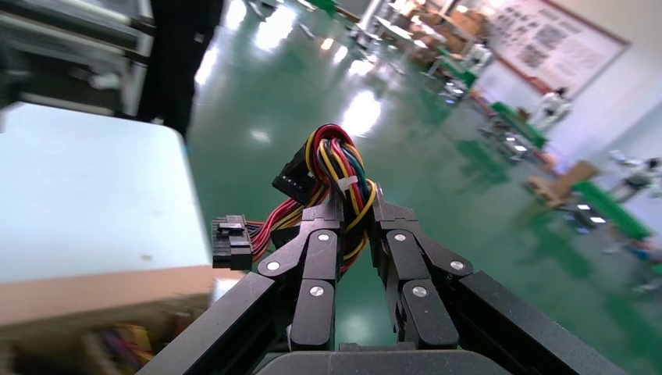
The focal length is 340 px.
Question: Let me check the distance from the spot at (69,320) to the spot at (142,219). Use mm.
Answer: 381 millimeters.

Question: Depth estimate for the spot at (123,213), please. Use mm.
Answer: 701 millimeters.

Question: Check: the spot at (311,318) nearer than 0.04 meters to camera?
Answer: No.

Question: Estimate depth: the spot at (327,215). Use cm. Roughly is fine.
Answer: 13 centimeters.

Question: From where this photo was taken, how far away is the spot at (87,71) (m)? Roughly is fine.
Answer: 1.31 meters.

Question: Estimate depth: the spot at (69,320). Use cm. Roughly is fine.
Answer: 36 centimeters.

